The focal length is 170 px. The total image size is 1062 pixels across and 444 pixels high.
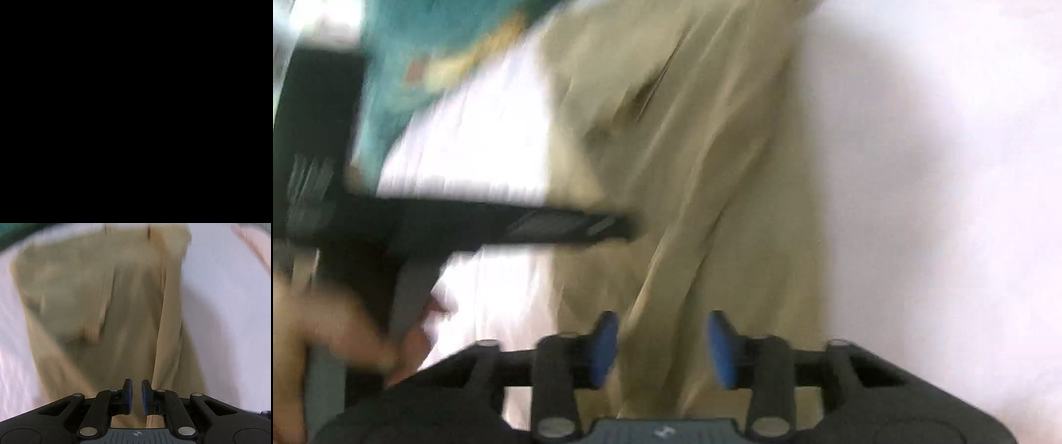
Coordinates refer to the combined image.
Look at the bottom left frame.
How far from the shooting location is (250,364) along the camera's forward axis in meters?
0.245

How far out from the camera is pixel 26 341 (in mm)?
193

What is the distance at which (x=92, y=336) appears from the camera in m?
0.213

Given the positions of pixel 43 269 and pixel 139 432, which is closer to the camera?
pixel 139 432

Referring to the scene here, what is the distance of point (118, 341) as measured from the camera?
218mm

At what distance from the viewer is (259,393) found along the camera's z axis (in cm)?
22.3

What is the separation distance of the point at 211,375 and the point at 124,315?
154 mm

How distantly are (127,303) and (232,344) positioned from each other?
0.191 m

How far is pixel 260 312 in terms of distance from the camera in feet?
1.032

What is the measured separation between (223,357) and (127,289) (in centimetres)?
18.6

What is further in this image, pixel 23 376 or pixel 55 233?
pixel 55 233

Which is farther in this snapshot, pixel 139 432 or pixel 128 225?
pixel 128 225

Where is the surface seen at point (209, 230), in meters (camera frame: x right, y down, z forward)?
(0.241, -0.344, 0.433)

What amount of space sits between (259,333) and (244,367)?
0.355 feet

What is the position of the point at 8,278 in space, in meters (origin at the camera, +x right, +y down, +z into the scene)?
(-0.233, -0.105, 0.228)

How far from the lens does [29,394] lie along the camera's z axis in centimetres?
16.7

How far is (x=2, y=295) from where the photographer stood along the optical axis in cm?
21.3
